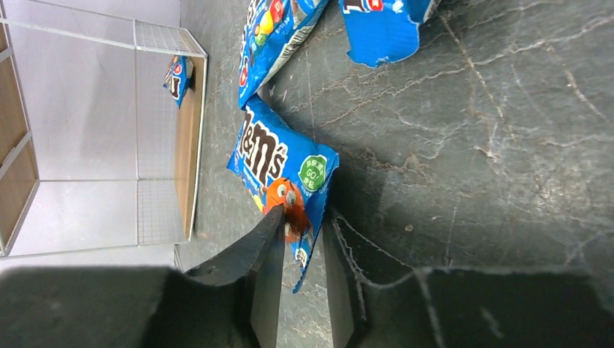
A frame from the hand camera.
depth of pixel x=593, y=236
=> ~2.6 inches
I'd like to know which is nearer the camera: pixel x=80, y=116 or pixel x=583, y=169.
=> pixel x=583, y=169
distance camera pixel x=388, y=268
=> ~2.9 inches
